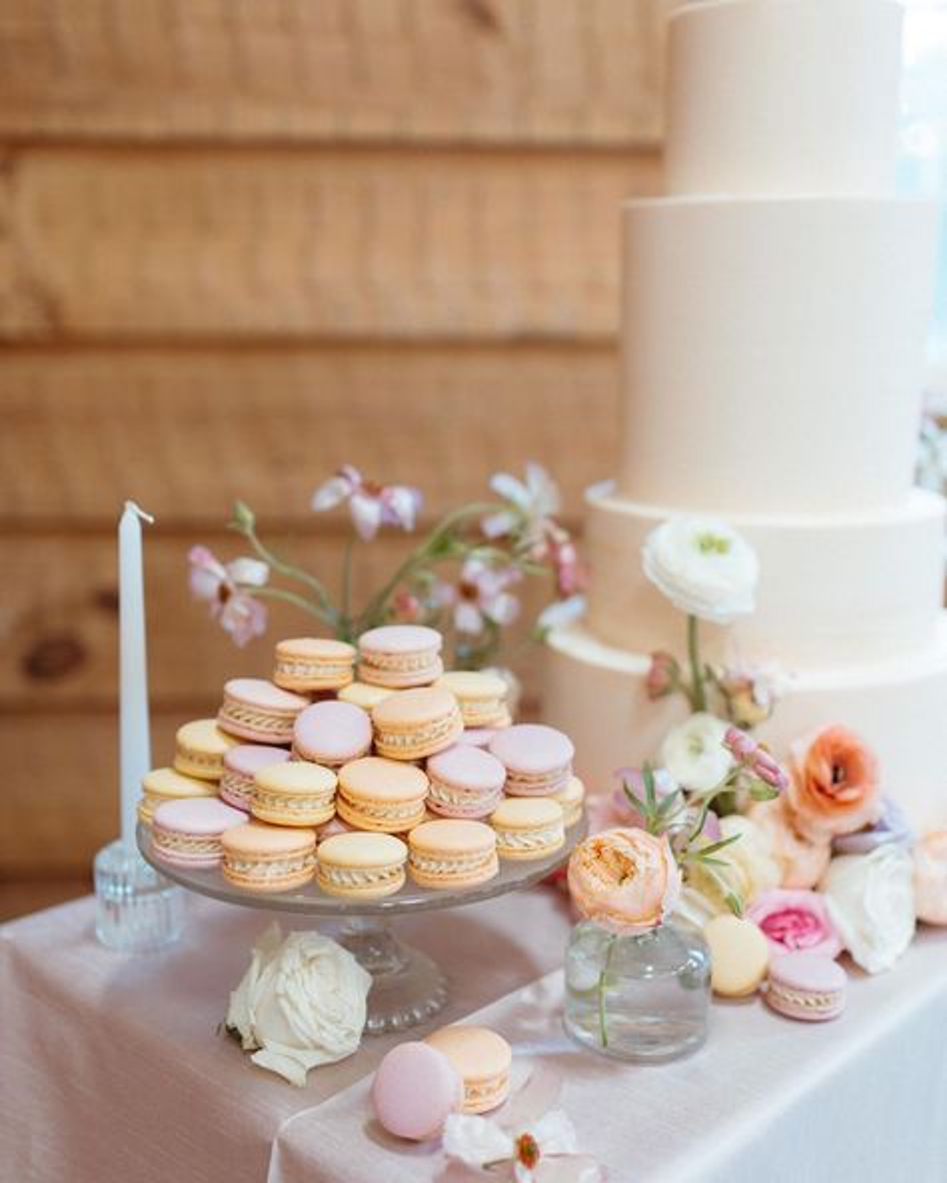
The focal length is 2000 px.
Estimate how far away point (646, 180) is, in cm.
156.4
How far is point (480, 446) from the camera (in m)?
1.60
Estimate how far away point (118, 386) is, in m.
1.57
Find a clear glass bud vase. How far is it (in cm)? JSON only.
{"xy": [638, 992], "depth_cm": 102.3}
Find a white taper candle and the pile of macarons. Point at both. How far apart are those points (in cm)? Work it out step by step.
White taper candle: at (130, 666), depth ≈ 109.7 cm
Pile of macarons: at (362, 774), depth ≈ 99.8 cm
Difference in the image plane ≈ 14.2 cm
Depth difference = 109.7 − 99.8 = 9.9 cm
Distance = √(difference in the image plane² + depth difference²) = √(14.2² + 9.9²) = 17.3 cm
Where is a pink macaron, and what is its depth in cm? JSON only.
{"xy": [416, 1092], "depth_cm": 94.0}
